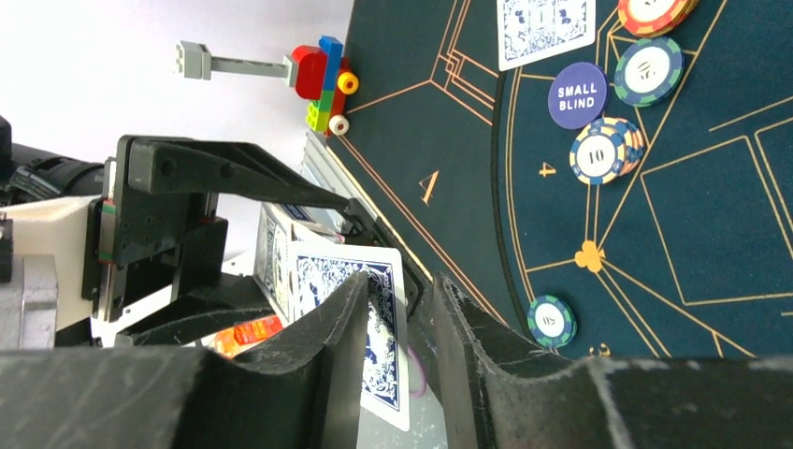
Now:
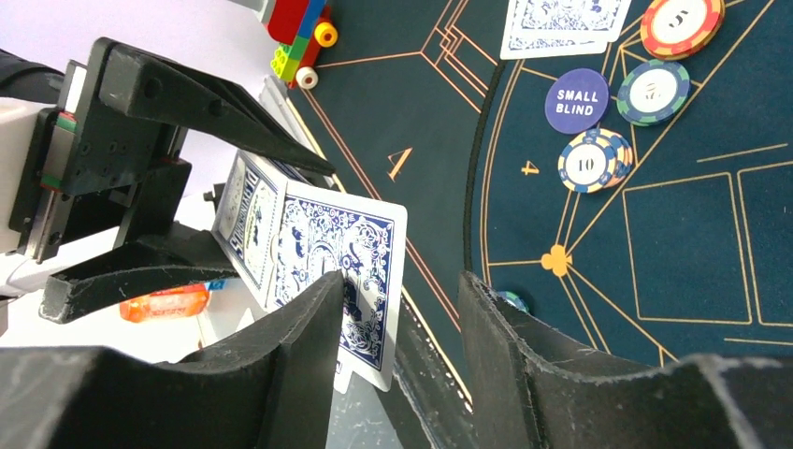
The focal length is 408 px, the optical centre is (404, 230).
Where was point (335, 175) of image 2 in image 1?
[371, 208]
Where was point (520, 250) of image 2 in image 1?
[553, 251]
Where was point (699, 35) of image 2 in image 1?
[676, 6]
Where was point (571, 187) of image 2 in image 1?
[587, 181]
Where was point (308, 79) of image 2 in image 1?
[340, 126]
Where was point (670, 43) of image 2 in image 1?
[649, 20]
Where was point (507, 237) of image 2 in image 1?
[538, 240]
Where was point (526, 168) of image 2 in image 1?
[543, 170]
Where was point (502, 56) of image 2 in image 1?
[501, 68]
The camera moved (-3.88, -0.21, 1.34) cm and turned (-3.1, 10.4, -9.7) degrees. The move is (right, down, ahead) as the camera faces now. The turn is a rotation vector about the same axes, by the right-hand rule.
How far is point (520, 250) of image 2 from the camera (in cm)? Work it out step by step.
Same point in image 1: (553, 251)
Lens distortion: small
With the camera's turn undone = (553, 251) rotated by (3.1, -10.4, 9.7) degrees = (470, 246)
Shift in x = 470 - 520 = -50 px
Pixels from centre = 470 - 404 = 66 px
Depth = (focal length · move right - pixels from centre · move ahead) / shift = (408 · (-3.88) - 66 · 1.34) / (-50) = (-1583.04 - 88.44) / (-50) = -1671.48 / (-50) = 33.4 cm
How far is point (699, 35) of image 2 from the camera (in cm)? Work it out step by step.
Same point in image 1: (676, 6)
Lens distortion: small
With the camera's turn undone = (676, 6) rotated by (3.1, -10.4, 9.7) degrees = (617, 41)
Shift in x = 617 - 699 = -82 px
Pixels from centre = 617 - 404 = 213 px
Depth = (focal length · move right - pixels from centre · move ahead) / shift = (408 · (-3.88) - 213 · 1.34) / (-82) = (-1583.04 - 285.42) / (-82) = -1868.46 / (-82) = 22.8 cm
